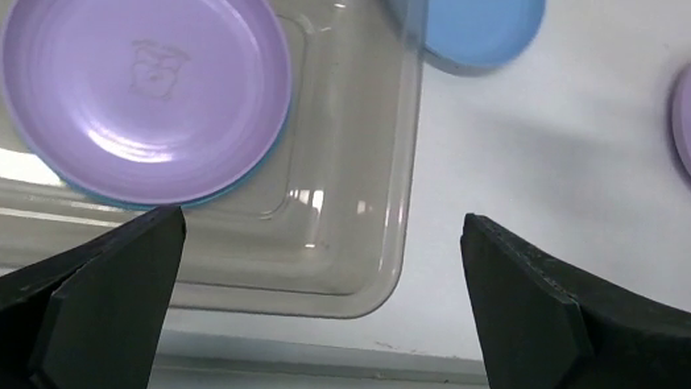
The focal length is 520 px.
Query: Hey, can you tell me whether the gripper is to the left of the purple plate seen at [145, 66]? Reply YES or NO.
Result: NO.
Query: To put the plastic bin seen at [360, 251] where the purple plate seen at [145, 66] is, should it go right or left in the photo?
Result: Left.
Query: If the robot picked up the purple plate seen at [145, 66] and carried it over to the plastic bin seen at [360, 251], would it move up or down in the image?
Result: Down.
